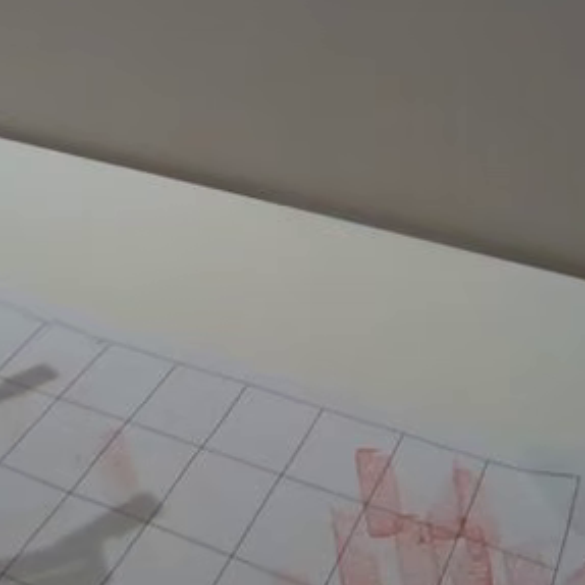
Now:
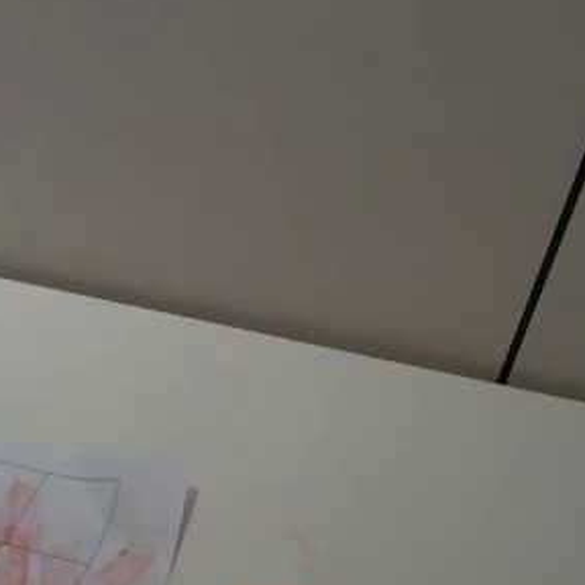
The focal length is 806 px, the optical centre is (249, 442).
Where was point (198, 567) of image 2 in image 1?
out of view
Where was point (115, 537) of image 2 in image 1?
[582, 540]
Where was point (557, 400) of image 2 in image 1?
out of view
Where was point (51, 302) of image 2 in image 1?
[456, 275]
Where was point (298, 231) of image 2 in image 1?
out of view
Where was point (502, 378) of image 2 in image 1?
out of view
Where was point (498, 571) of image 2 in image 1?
out of view
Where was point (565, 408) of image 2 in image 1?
out of view
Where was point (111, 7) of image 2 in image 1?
out of view
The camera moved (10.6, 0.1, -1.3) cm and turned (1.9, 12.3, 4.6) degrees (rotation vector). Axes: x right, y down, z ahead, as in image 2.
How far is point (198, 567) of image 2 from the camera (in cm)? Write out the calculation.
In image 1: out of view, so can't triangulate
Depth: about 29.4 cm
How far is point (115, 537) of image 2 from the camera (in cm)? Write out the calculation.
In image 1: (582, 540)
Lens distortion: small
With the camera's turn undone = (582, 540) rotated by (-1.9, -12.3, -4.6) degrees = (402, 542)
Parallax in x = 402 - 115 = 287 px
Pixels from centre = 402 - 249 = 153 px
Depth = (focal length * move right - pixels from centre * move ahead) / parallax = (806 * 10.6 - 153 * (-1.3)) / 287 = (8543.6 - (-198.9)) / 287 = 8742.5 / 287 = 30.5 cm
